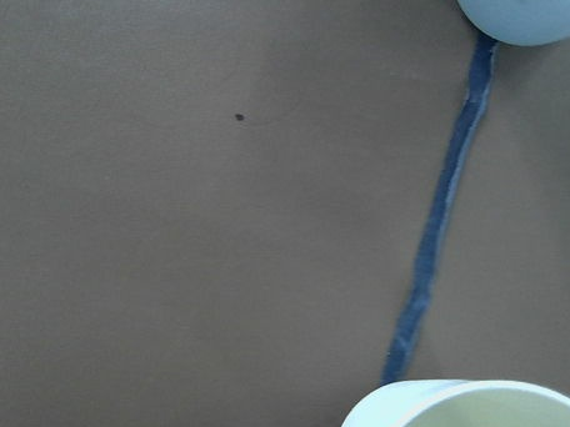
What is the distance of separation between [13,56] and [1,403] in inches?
5.87

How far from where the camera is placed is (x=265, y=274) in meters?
0.261

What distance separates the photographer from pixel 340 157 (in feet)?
0.867

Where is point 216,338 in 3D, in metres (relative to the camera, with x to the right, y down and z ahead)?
(-0.030, 0.055, 0.258)

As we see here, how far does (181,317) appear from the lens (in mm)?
257

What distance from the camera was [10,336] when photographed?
252mm

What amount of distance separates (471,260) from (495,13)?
11.0 centimetres

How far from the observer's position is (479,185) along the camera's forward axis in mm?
269

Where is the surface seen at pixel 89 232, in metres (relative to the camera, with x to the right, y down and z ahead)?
(-0.085, 0.008, 0.255)

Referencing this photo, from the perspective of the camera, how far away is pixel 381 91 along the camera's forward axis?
0.266 metres

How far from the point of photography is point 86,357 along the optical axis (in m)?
0.254

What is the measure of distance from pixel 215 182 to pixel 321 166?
48 mm

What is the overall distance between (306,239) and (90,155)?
0.334 feet

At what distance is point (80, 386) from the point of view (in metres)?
0.253

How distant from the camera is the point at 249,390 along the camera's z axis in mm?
259

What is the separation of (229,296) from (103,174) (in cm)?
7.7

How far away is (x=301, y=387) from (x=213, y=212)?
0.287ft

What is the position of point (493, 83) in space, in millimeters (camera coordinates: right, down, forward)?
(98, -62, 271)
